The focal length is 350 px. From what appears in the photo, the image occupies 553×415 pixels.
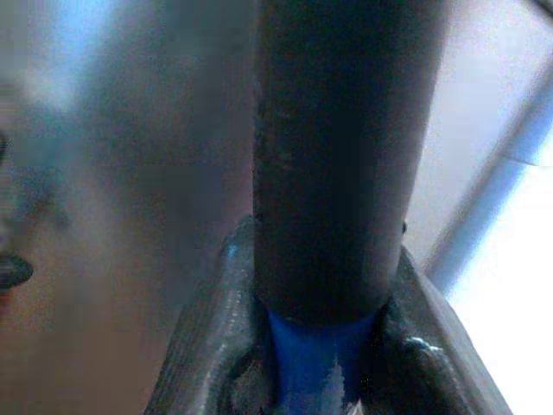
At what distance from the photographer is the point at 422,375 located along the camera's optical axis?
0.06 metres

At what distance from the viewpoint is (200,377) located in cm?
5.2

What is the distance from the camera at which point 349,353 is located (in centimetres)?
6.1

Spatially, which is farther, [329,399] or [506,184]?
[506,184]

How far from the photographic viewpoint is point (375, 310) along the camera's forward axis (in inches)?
2.39

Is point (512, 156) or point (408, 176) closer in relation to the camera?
point (408, 176)

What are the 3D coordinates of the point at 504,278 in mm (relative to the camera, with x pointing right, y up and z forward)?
(258, -82, 386)

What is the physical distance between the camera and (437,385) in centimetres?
5.4

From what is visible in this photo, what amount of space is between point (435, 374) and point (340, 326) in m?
0.02

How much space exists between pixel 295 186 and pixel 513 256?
430 mm

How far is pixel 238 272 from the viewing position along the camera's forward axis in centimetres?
6.6

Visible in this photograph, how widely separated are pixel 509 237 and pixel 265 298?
435 millimetres

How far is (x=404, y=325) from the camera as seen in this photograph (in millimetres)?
59

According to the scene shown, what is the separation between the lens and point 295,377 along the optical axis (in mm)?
64

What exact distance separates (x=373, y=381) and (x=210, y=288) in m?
0.04

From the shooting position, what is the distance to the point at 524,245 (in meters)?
0.38

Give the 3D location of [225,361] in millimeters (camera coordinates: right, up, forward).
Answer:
(-8, -24, 54)

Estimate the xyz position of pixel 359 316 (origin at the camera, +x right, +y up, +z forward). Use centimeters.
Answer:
(1.4, -1.9, 5.8)

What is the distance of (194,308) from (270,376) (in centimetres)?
1.9

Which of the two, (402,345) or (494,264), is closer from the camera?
(402,345)
